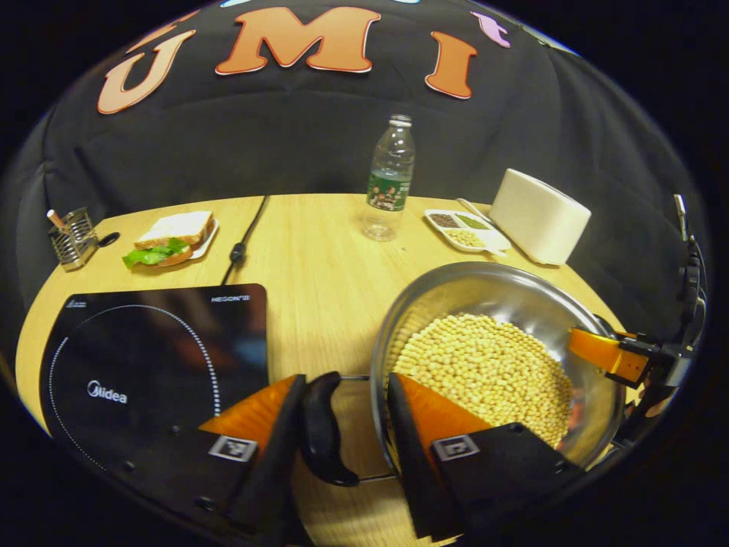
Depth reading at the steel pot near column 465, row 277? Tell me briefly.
Looks like 220 mm.
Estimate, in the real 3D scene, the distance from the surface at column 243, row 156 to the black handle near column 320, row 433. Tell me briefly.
approx 596 mm
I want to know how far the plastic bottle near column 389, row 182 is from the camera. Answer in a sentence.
It's about 324 mm away.
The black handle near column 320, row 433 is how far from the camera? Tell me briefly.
90 mm or so.
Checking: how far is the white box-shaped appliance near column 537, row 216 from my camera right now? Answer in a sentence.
The white box-shaped appliance near column 537, row 216 sits about 387 mm away.
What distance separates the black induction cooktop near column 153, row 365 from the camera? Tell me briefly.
Around 105 mm.
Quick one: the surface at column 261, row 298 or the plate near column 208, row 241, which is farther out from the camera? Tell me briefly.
the plate near column 208, row 241
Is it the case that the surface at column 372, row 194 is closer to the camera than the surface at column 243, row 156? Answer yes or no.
yes
